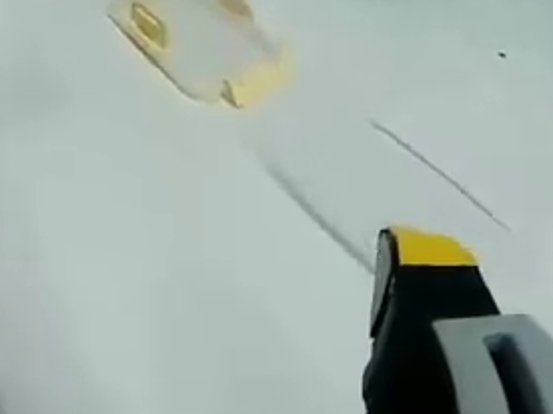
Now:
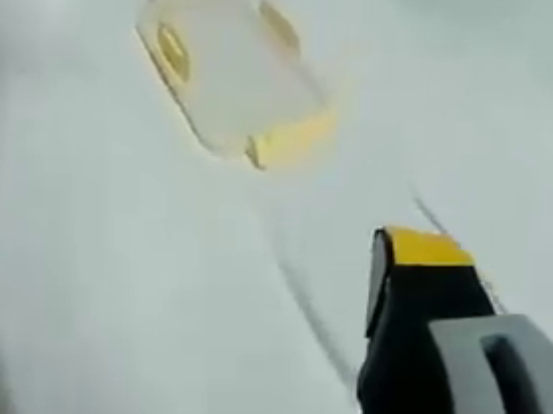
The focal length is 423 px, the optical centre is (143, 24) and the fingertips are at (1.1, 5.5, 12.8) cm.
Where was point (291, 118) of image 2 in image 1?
[257, 68]
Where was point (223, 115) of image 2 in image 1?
[198, 70]
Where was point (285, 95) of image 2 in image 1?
[247, 53]
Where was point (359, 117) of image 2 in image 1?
[313, 66]
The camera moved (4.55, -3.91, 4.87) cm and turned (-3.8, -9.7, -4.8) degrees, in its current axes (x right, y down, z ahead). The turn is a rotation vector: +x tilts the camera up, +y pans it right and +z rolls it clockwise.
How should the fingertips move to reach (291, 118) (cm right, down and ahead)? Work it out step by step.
Same point in image 1: (257, 68)
Lens distortion: small
Without the rotation = (257, 68) rotated by (3.8, 9.7, 4.8) degrees = (334, 55)
Shift in y = 55 - 118 = -63 px
Pixels from centre = 55 - 24 = 31 px
Depth = (focal length * move down - pixels from centre * move ahead) / shift = (423 * (-3.91) - 31 * 4.87) / (-63) = (-1653.93 - 150.97) / (-63) = -1804.9 / (-63) = 28.6 cm
Right of the camera ~ 10.7 cm
Down from the camera ~ 6.8 cm
From the fingertips = (right, down, depth) - fingertips = (10.7, 6.8, 28.6) - (1.1, 5.5, 12.8) = (9.6, 1.3, 15.8) cm
Is that point where the fingertips would close? no
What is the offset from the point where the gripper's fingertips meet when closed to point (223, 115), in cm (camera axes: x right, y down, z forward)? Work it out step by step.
Same point in image 1: (198, 70)
Lens distortion: small
Without the rotation = (198, 70) rotated by (3.8, 9.7, 4.8) degrees = (270, 51)
Shift in y = 51 - 115 = -64 px
Pixels from centre = 51 - 24 = 27 px
Depth = (focal length * move down - pixels from centre * move ahead) / shift = (423 * (-3.91) - 27 * 4.87) / (-64) = (-1653.93 - 131.49) / (-64) = -1785.42 / (-64) = 27.9 cm
Right of the camera ~ 5.4 cm
Down from the camera ~ 6.2 cm
From the fingertips = (right, down, depth) - fingertips = (5.4, 6.2, 27.9) - (1.1, 5.5, 12.8) = (4.3, 0.7, 15.1) cm
Is that point where the fingertips would close? no
